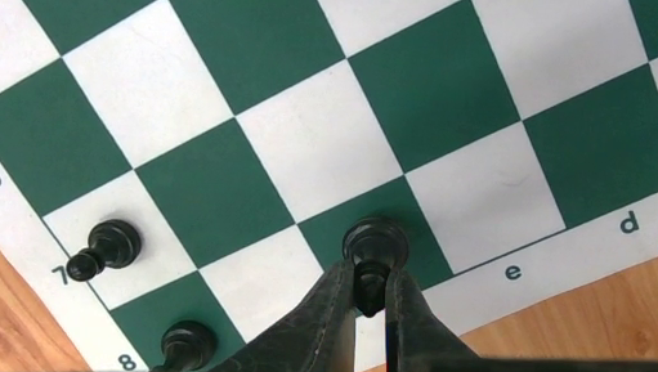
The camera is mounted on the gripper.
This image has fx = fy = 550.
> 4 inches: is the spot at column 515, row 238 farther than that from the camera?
yes
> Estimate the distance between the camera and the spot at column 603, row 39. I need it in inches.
5.6
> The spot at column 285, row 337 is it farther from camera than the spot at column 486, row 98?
no
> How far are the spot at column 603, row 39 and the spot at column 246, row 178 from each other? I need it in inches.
4.3
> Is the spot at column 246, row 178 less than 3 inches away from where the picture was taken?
no
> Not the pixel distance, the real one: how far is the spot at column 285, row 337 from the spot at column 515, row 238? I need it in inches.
3.8
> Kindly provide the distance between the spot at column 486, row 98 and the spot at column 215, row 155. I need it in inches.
3.2
